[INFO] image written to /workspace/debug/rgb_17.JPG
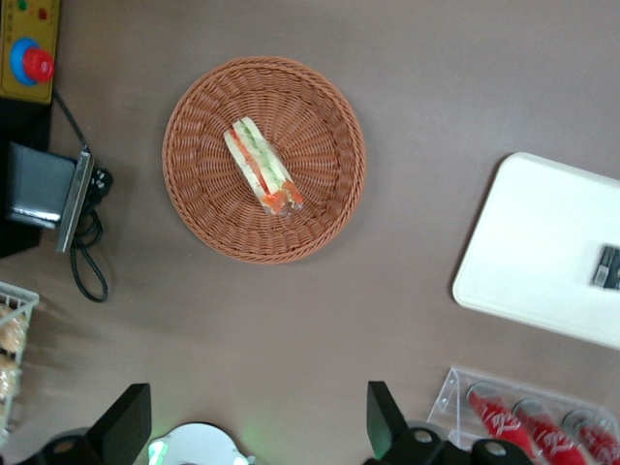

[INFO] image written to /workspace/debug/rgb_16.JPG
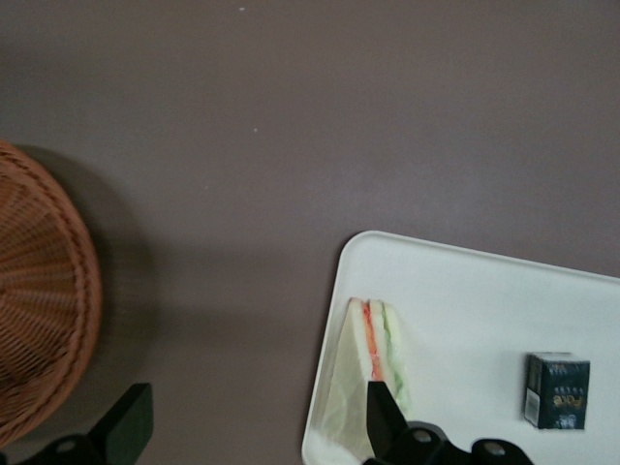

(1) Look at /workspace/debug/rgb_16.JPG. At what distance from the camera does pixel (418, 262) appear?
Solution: about 39.3 cm
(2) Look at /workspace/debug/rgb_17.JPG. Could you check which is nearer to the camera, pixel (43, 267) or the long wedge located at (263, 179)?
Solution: the long wedge located at (263, 179)
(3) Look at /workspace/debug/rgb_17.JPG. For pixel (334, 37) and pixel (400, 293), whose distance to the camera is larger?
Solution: pixel (400, 293)
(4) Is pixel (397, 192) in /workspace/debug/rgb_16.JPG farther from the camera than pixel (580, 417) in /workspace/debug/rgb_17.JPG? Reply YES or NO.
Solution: NO
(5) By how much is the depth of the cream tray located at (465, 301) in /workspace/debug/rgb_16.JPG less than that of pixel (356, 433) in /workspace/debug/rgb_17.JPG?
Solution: 31.8 cm
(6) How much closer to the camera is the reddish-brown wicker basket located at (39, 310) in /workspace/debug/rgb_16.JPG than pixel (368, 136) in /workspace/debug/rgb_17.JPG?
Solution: 22.0 cm
